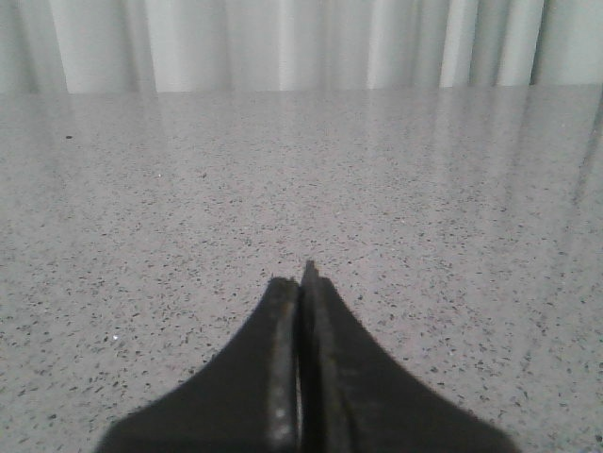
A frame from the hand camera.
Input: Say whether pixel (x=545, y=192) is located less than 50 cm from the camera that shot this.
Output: Yes
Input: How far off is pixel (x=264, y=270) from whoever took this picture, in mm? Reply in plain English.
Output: The estimated depth of pixel (x=264, y=270) from the camera is 265 mm.
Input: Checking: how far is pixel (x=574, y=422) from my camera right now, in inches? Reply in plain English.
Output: The range from the camera to pixel (x=574, y=422) is 6.8 in.
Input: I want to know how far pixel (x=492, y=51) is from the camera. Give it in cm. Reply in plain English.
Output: Relative to the camera, pixel (x=492, y=51) sits at a depth of 68.3 cm.
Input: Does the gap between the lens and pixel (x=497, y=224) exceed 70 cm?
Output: No
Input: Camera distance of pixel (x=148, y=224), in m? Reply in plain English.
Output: From the lens, pixel (x=148, y=224) is about 0.316 m away.
